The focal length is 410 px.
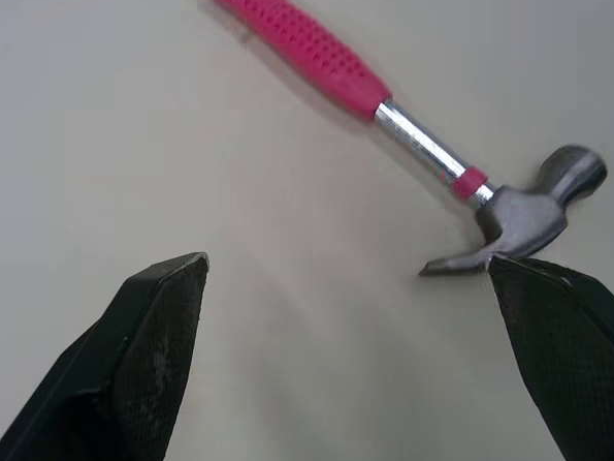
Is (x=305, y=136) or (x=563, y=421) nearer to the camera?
(x=563, y=421)

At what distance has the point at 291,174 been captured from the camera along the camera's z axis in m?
0.165

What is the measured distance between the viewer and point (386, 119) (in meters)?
0.162

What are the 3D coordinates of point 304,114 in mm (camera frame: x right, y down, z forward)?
(-1, -50, 173)

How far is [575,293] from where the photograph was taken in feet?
0.227

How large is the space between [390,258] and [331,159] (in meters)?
0.047

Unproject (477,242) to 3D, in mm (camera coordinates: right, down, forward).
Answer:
(65, 5, 152)

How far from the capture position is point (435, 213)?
15.6 centimetres

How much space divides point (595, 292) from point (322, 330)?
0.089m

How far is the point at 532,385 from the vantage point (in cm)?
8.0

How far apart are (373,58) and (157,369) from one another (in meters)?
0.158

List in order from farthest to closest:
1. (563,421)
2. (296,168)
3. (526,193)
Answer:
(296,168), (526,193), (563,421)

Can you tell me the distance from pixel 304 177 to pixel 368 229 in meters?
0.034

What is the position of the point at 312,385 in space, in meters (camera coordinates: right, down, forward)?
(0.002, 0.050, 0.132)

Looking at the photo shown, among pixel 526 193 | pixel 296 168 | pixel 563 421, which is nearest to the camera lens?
pixel 563 421

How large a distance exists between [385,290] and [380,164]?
0.169 feet

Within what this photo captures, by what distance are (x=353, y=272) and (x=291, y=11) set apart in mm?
114

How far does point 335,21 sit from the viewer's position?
18.5 centimetres

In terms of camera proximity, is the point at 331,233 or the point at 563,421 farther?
the point at 331,233

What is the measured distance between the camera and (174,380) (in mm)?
76

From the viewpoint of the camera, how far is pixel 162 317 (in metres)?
0.071

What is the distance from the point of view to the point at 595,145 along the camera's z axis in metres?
0.158

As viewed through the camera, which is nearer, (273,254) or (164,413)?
(164,413)
